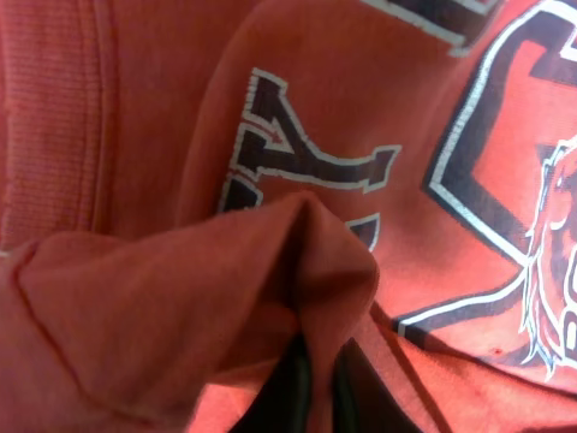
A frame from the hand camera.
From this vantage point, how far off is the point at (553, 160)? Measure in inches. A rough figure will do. 4 in.
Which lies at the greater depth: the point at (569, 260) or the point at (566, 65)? The point at (569, 260).
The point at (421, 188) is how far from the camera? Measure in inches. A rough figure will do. 4 in.
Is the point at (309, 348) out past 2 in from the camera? Yep.
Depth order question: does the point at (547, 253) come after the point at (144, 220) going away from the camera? Yep.
